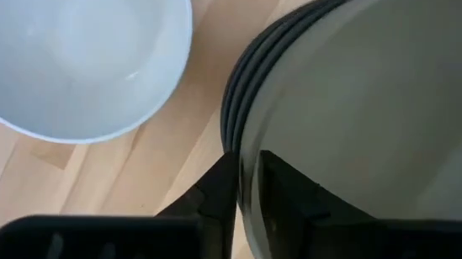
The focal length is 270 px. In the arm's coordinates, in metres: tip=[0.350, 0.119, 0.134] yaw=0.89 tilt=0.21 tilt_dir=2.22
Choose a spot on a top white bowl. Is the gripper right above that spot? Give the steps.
Top white bowl: pixel (71, 29)
Going straight down, the gripper lands at: (226, 114)
Gap right in the image ~ -0.125 m
Gap up in the image ~ 0.075 m
Image right, in the arm's axes = (cos(yaw), sin(yaw)) = (cos(0.89), sin(0.89)) = (0.629, 0.777)
Image up, in the arm's axes = (-sin(yaw), cos(yaw)) = (-0.777, 0.629)
Move = gap right * image right + gap up * image up = -0.125 * (0.629, 0.777) + 0.075 * (-0.777, 0.629) = (-0.137, -0.050) m
Goal = tip + move = (0.350, 0.119) + (-0.137, -0.050) = (0.213, 0.069) m
Length of the move = sqrt((-0.137)**2 + (-0.050)**2) = 0.146 m
Lined up (within 0.02 m)? 0.146 >= 0.02, so no
